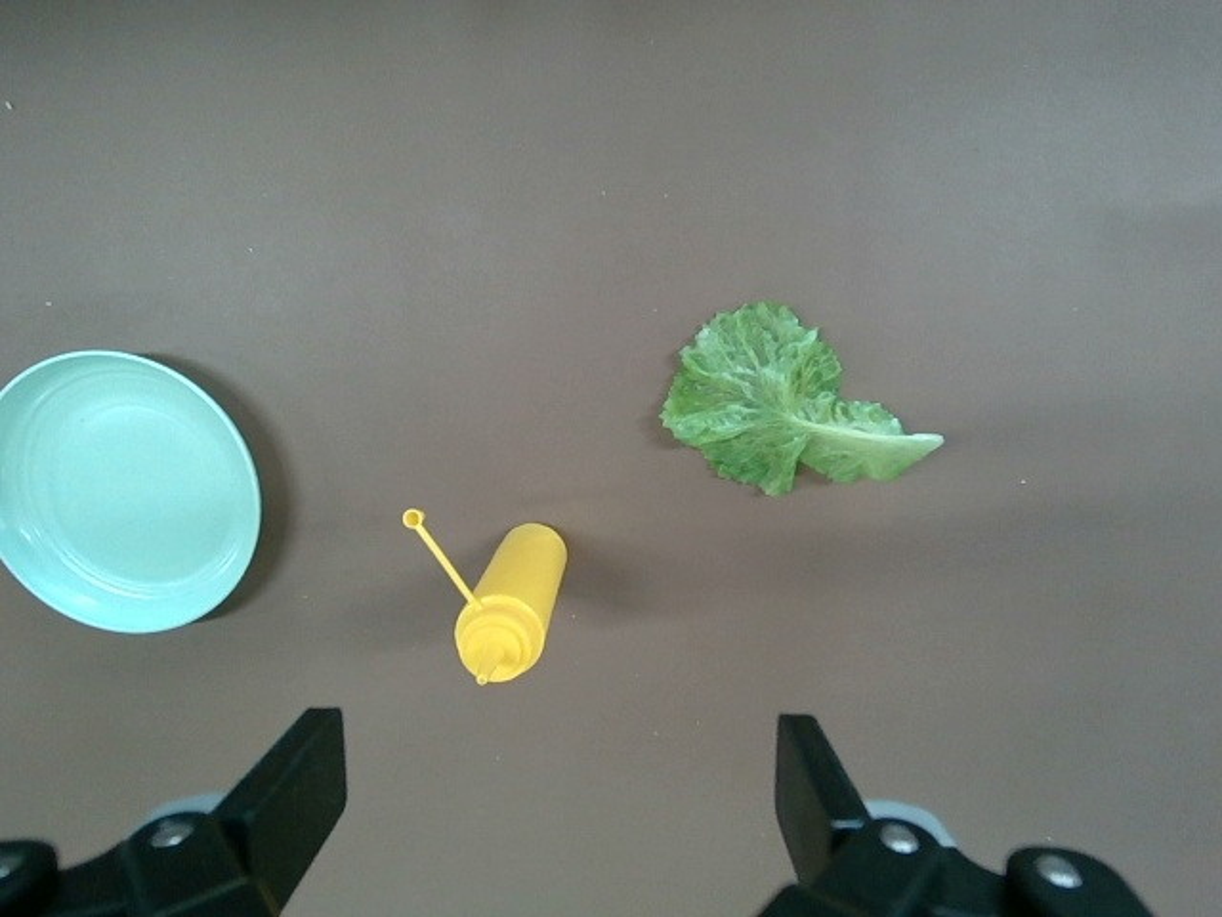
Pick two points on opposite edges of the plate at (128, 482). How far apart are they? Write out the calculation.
Actual size ~ 19.8 cm
Edge pixels: (130, 354), (130, 631)
Size in pixels = 631 - 354 = 277 px
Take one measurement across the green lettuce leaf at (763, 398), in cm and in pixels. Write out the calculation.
Actual size ~ 14.0 cm
Edge pixels: (696, 340), (856, 478)
Size in pixels = sqrt((856 - 696)**2 + (478 - 340)**2) = 211 px
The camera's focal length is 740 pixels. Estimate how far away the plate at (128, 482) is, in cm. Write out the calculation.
Distance from the camera = focal length * actual size / size in pixels = 740 * 19.8 / 277 = 52.9 cm
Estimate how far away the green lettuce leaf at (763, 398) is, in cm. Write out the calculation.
Distance from the camera = focal length * actual size / size in pixels = 740 * 14.0 / 211 = 49.1 cm
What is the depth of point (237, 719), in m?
0.562
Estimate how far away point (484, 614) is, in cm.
38.0
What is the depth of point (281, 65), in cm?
46.8
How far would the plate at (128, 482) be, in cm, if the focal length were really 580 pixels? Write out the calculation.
Distance from the camera = focal length * actual size / size in pixels = 580 * 19.8 / 277 = 41.5 cm
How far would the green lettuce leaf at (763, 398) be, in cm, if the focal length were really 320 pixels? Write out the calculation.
Distance from the camera = focal length * actual size / size in pixels = 320 * 14.0 / 211 = 21.2 cm
